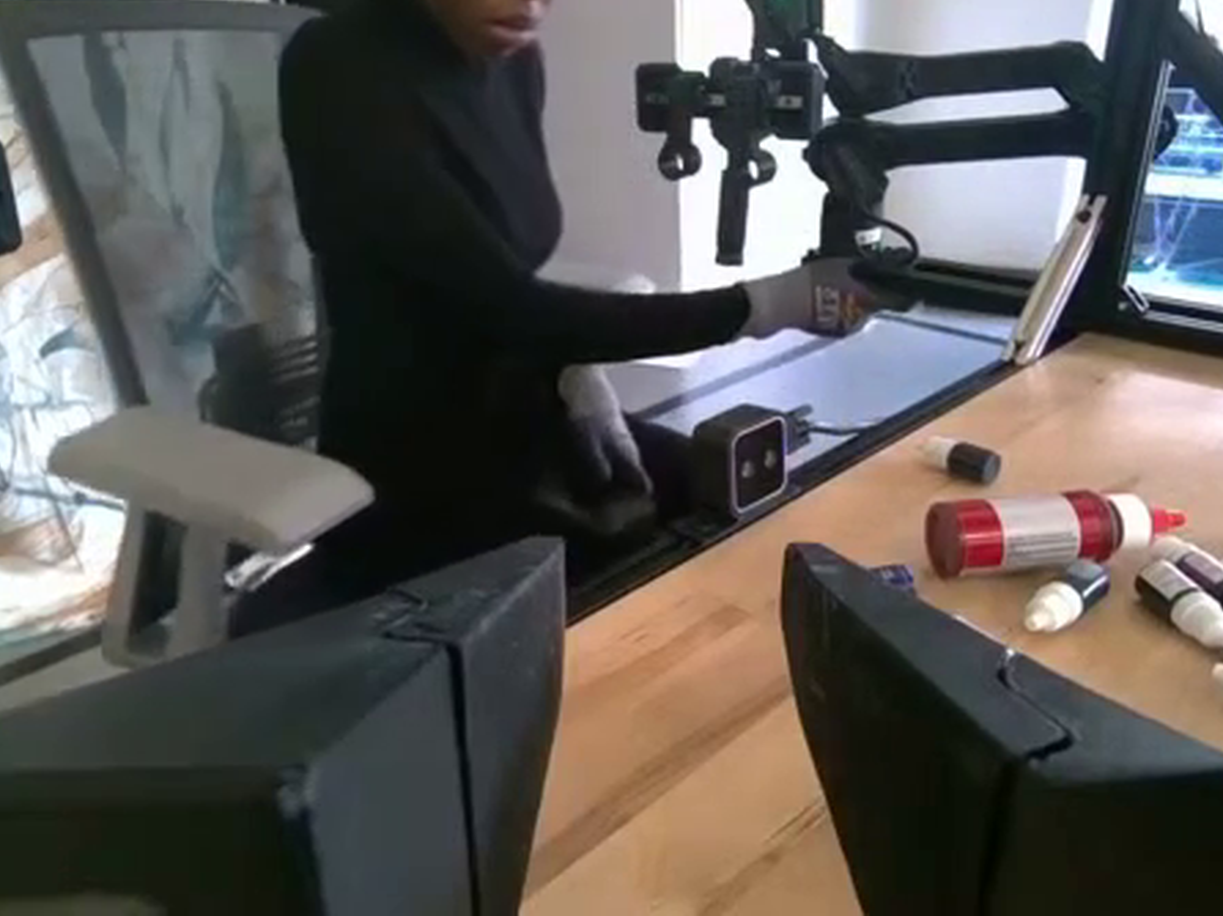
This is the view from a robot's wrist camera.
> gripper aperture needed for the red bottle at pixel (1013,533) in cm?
3.1 cm
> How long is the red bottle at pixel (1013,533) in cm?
12.4 cm
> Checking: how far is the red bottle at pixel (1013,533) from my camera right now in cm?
39.6 cm
